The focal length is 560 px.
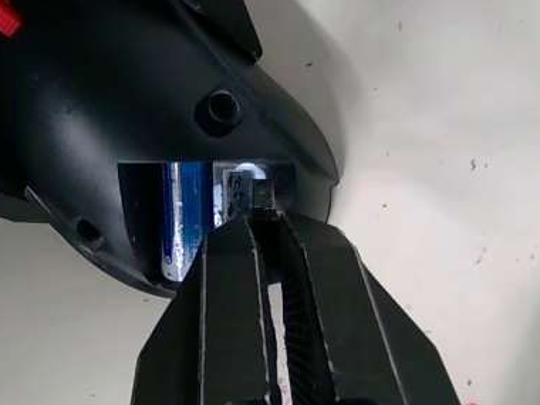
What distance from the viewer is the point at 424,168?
138 mm

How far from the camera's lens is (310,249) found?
0.081m

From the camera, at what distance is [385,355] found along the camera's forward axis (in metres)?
0.066

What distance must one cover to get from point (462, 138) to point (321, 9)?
0.045 m

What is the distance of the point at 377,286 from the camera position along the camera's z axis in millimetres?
75

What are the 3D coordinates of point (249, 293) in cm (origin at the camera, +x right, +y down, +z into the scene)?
(-0.3, 1.2, 7.1)

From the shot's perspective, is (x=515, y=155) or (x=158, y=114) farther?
(x=515, y=155)

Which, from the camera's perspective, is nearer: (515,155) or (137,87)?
(137,87)

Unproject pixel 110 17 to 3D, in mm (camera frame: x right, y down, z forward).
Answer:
(-32, -37, 107)

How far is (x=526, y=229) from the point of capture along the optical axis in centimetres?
14.1

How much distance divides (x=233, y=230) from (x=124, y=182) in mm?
35

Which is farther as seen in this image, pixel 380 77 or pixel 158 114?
pixel 380 77

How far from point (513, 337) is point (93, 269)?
0.112 m

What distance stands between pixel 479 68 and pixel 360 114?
0.091ft

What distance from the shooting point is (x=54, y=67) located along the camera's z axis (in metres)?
0.110

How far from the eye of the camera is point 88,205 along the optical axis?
12.0 centimetres

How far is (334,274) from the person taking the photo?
75mm

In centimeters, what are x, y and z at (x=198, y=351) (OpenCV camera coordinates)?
(-0.8, 1.7, 6.4)

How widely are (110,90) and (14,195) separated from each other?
0.126ft

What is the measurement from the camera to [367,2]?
5.00 inches

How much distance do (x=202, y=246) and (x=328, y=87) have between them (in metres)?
0.063
